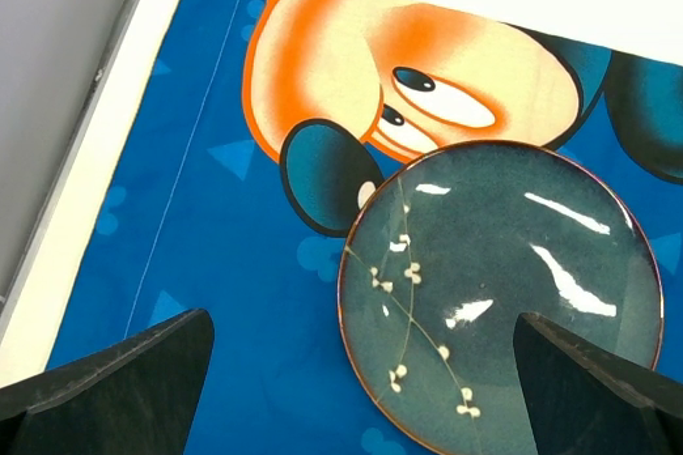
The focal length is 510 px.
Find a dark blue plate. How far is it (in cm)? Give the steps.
Pixel: (499, 320)
Edge pixels: (373, 399), (614, 194)
Size in the image = √((614 − 373)² + (399 − 194)²) = 316 px
True size ≈ 21.2 cm
Depth = focal length × true size ÷ size in the image = 510 × 21.2 ÷ 316 = 34.2 cm
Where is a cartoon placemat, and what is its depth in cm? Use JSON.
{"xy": [165, 203], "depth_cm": 35.5}
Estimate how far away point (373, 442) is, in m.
0.328
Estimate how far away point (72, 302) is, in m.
0.340
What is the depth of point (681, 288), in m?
0.357
